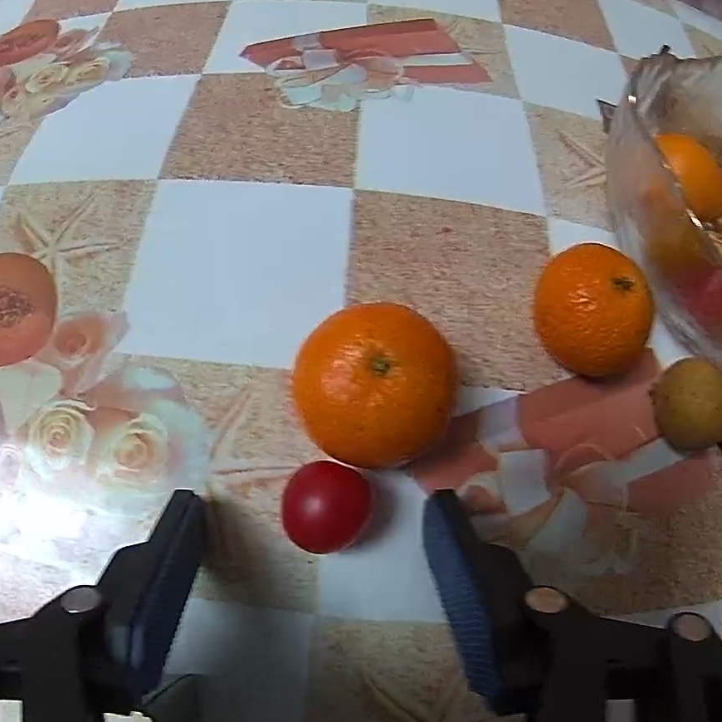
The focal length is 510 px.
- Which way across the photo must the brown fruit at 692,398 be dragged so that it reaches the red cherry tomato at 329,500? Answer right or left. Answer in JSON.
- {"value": "left"}
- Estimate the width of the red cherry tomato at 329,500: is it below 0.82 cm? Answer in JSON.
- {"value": false}
